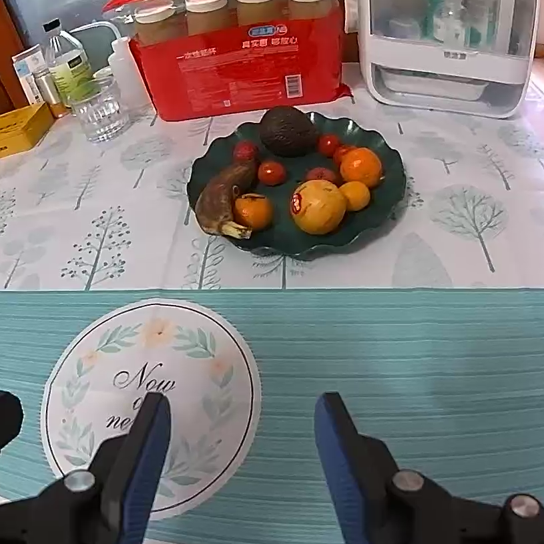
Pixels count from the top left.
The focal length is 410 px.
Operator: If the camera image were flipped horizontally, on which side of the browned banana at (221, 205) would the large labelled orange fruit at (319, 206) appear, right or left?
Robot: left
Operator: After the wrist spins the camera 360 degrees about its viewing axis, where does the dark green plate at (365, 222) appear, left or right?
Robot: right
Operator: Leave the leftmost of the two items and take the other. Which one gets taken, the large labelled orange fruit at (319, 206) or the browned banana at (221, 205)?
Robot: the large labelled orange fruit
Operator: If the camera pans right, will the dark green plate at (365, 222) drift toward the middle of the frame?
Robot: yes
